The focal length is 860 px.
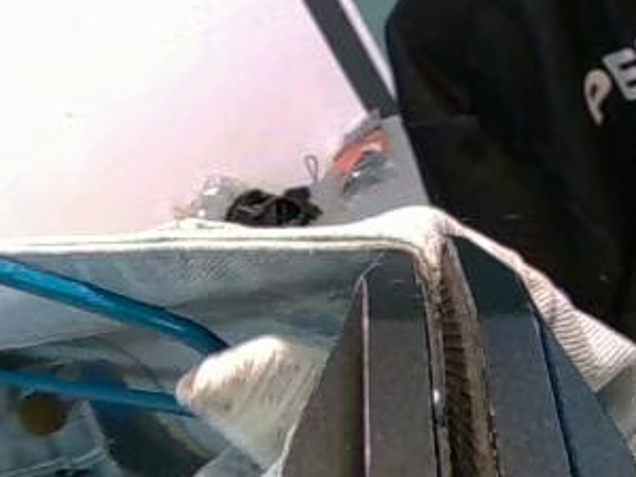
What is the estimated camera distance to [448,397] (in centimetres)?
8.8

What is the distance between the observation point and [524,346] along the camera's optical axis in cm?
8.6

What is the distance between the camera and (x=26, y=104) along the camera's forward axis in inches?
46.65

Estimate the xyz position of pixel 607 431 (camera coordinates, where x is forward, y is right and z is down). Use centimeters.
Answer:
(7.9, 2.6, 1.7)

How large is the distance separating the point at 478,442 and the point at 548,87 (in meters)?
0.453

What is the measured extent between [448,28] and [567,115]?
3.53 inches

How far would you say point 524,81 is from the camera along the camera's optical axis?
50.0 cm

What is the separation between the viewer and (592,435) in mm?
78

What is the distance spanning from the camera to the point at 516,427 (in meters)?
0.076

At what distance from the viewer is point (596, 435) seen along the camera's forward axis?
78 mm

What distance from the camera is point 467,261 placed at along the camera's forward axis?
0.100m

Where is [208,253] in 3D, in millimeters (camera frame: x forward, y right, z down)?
(120, -15, 2)

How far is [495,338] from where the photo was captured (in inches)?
3.41

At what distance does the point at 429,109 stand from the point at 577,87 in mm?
90

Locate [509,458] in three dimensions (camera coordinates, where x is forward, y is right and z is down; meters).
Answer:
(0.073, 0.016, 0.018)
